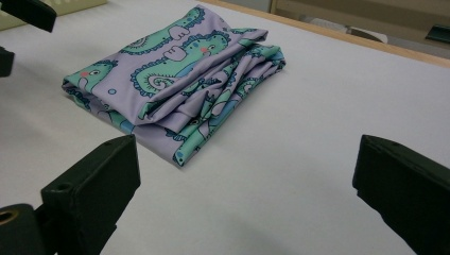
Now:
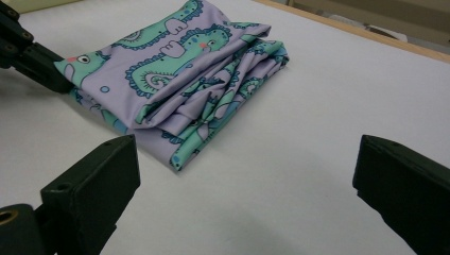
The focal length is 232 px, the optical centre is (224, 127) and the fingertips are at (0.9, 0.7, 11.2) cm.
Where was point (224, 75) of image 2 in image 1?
[221, 76]
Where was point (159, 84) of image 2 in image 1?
[161, 85]
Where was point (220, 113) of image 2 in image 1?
[217, 110]
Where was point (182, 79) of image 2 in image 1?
[183, 81]
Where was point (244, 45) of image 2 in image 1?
[242, 48]
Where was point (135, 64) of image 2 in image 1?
[139, 67]
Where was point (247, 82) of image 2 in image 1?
[244, 82]
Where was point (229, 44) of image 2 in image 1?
[228, 48]
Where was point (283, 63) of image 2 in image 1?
[280, 67]
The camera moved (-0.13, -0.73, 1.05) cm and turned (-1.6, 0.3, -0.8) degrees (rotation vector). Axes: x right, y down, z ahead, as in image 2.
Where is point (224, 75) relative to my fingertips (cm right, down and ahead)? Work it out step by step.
Match in image 1: (221, 76)
Lens distortion: small
With the camera's turn undone = (221, 76) rotated by (1.6, -0.3, 0.8) degrees = (221, 69)
Disparity in y = 69 - 75 = -6 px, too small to triangulate
Depth ≈ 20.4 cm
Right of the camera = (x - centre x) * depth / focal length = (224 - 224) * 20.4 / 232 = 0.0 cm
Down from the camera = (y - centre y) * depth / focal length = (75 - 127) * 20.4 / 232 = -4.6 cm
Offset = (right, down, depth) - fingertips = (0.0, -4.6, 20.4) - (0.9, 0.7, 11.2) = (-0.9, -5.3, 9.2) cm
Would closing now pinch that exact spot? no
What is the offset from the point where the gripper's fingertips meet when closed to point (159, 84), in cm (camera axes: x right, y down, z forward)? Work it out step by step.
Match in image 1: (161, 85)
Lens distortion: small
With the camera's turn undone = (161, 85) rotated by (1.6, -0.3, 0.8) degrees = (160, 77)
Disparity in y = 77 - 84 = -7 px, too small to triangulate
Depth ≈ 19.1 cm
Right of the camera = (x - centre x) * depth / focal length = (159 - 224) * 19.1 / 232 = -5.4 cm
Down from the camera = (y - centre y) * depth / focal length = (84 - 127) * 19.1 / 232 = -3.5 cm
Offset = (right, down, depth) - fingertips = (-5.4, -3.5, 19.1) - (0.9, 0.7, 11.2) = (-6.3, -4.2, 7.9) cm
Would closing now pinch that exact spot? no
